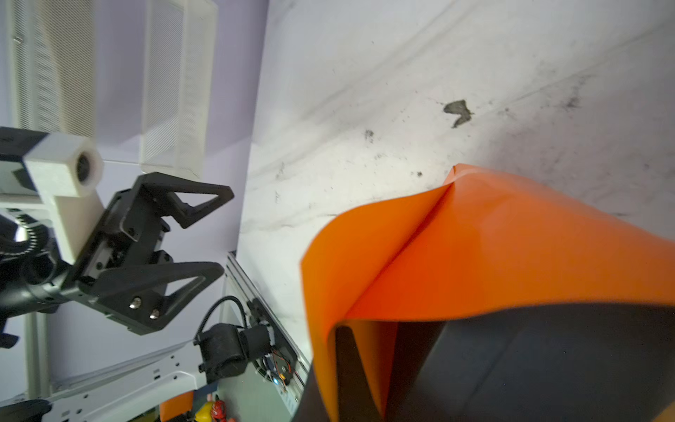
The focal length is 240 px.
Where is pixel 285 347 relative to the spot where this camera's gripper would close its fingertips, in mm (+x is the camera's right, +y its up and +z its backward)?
(-98, -227, -397)

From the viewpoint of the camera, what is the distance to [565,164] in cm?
19.5

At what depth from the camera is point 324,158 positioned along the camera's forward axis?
0.416 metres

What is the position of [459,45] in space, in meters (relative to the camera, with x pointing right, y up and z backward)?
(0.136, 0.160, -0.256)

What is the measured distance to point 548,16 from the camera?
0.666 feet

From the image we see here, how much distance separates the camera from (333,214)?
39.9 centimetres

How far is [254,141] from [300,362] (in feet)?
1.618

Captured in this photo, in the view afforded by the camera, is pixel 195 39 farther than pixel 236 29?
No

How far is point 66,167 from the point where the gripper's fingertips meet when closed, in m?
0.187

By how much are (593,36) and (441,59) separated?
12.1 centimetres

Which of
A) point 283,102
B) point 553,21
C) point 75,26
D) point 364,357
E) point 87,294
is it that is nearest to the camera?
point 364,357

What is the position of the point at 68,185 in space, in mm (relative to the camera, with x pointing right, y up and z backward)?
(-170, 11, -152)

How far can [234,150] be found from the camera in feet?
2.179

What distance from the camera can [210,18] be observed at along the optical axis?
0.446 m

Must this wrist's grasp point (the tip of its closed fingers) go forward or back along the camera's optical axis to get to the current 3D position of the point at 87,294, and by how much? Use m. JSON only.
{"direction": "forward", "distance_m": 0.077}

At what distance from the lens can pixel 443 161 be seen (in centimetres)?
26.7

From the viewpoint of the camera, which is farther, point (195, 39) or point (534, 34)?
point (195, 39)

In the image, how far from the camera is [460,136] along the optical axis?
0.254m

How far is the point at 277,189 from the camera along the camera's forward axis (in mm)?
536

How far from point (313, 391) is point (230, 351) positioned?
47.7cm

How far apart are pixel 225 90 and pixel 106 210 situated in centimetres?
48.8

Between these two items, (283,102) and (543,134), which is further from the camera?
(283,102)

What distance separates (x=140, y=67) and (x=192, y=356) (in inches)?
21.20

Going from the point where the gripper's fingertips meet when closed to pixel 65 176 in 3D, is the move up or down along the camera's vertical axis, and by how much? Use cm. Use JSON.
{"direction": "up", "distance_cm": 6.7}

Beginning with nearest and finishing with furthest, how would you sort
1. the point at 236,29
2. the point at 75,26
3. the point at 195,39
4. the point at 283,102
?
1. the point at 75,26
2. the point at 195,39
3. the point at 283,102
4. the point at 236,29

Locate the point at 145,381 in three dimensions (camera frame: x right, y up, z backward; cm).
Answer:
(-30.7, -27.3, -38.9)

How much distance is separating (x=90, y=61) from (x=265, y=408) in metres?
0.719
